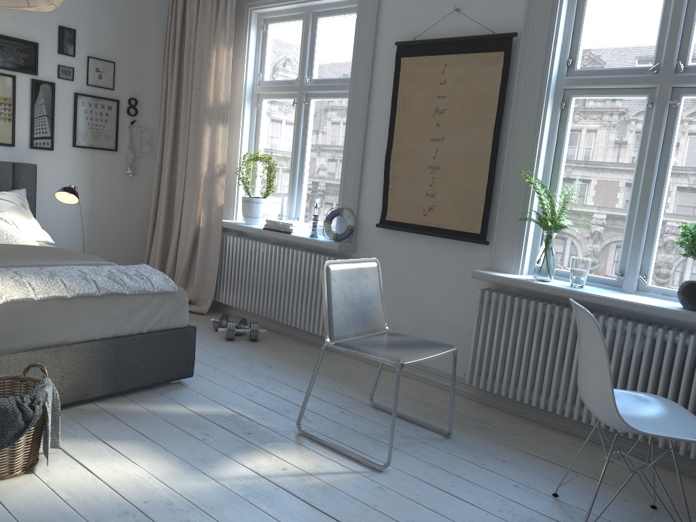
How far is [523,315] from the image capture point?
3.13 metres

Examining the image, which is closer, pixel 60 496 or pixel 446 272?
pixel 60 496

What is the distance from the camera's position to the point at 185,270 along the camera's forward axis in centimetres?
473

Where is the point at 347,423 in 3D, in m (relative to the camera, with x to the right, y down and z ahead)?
(0.00, 0.74, 2.94)

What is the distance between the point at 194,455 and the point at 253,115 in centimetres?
299

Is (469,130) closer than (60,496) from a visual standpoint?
No

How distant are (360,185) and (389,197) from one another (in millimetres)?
269

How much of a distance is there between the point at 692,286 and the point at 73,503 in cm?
261

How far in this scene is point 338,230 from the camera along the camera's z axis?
4076mm

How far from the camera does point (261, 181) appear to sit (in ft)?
15.1

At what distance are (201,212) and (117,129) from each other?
110 centimetres

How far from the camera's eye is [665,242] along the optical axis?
115 inches

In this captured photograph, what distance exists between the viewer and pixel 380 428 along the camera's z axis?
115 inches

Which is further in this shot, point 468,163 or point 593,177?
point 468,163

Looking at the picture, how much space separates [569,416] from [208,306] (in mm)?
2824

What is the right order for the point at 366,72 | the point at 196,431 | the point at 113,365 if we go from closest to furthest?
the point at 196,431, the point at 113,365, the point at 366,72

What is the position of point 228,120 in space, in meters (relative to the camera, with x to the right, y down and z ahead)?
(-0.89, -1.12, 4.47)

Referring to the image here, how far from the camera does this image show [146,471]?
90.4 inches

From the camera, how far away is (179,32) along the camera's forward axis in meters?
4.73

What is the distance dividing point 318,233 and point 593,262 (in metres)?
1.92

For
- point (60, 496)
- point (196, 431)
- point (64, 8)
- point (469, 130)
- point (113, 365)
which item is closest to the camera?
point (60, 496)

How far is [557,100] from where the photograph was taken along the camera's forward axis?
3.17 metres

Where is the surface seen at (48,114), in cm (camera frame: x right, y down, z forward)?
(-225, -119, 453)
